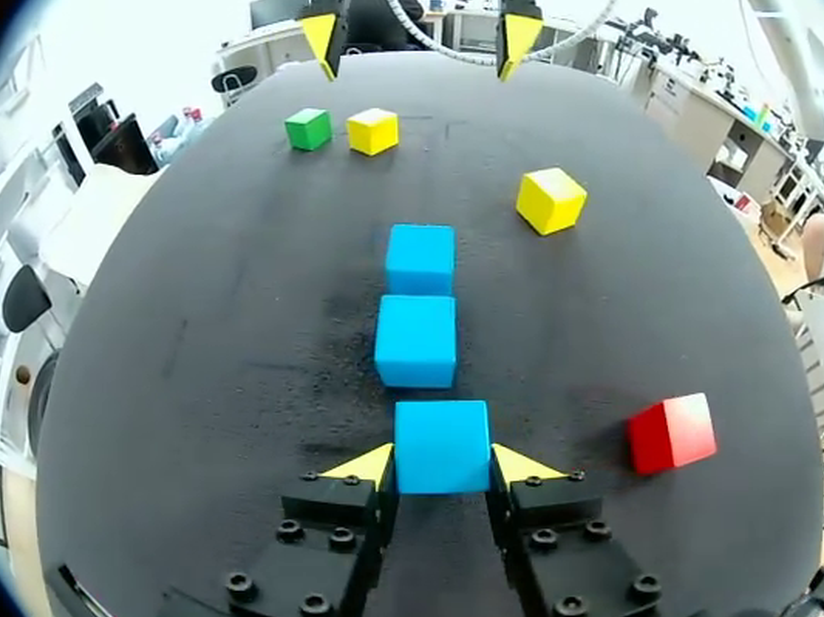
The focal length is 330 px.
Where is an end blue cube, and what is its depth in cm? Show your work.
Position in the image: (442, 443)
Edges: (394, 447), (490, 447)
Size in the image = 490 − 394 = 96 px
True size ≈ 3.0 cm
Distance from the camera = focal length × true size / size in the image = 330 × 3.0 / 96 = 10.3 cm
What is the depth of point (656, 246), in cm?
20.3
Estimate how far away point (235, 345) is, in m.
0.15
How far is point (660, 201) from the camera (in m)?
0.24
